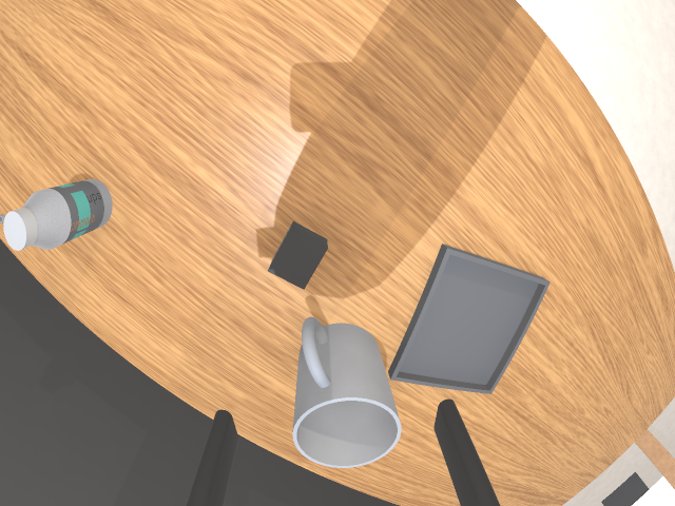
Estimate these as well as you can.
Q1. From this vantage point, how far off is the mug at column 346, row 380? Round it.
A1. 0.24 m.

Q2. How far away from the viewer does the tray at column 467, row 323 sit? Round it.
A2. 0.33 m.

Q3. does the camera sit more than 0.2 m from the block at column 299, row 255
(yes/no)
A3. Yes.

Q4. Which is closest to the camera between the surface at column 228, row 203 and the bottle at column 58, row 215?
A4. The bottle at column 58, row 215.

